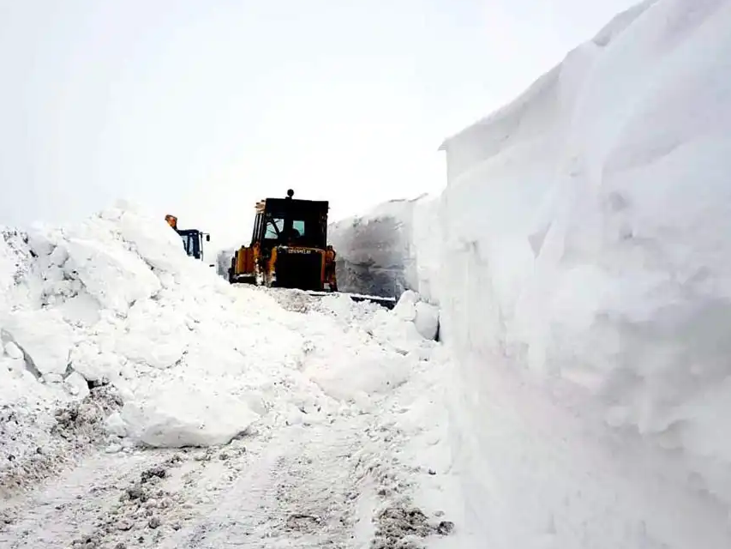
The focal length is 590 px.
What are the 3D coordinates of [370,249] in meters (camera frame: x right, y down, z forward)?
(0.12, -1.02, 23.91)

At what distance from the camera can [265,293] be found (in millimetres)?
13591

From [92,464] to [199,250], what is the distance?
16679mm

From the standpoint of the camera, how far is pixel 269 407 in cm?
699

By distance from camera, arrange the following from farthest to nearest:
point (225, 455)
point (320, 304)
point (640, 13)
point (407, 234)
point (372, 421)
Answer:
1. point (407, 234)
2. point (320, 304)
3. point (372, 421)
4. point (225, 455)
5. point (640, 13)

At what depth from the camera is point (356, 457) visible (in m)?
5.39

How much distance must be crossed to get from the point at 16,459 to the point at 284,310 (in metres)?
7.69

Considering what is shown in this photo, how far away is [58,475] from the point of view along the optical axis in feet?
15.3

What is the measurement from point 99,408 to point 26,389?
30.2 inches

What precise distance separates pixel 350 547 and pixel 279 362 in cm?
521

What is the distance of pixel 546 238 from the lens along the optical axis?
2575 millimetres

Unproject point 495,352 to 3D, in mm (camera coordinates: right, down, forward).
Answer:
(706, 435, 3456)

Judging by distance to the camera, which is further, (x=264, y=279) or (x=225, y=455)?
(x=264, y=279)

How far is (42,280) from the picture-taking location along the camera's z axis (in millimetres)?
7850

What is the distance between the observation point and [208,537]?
12.3 ft

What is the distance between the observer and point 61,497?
4234mm

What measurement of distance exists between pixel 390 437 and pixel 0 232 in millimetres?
5974

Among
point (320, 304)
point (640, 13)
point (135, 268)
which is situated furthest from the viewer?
point (320, 304)

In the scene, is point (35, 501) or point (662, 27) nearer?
point (662, 27)

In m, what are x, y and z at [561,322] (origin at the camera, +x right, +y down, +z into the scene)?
(0.68, 0.17, 2.21)

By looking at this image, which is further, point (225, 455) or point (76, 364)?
point (76, 364)

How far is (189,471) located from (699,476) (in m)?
4.19

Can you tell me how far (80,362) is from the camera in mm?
6639
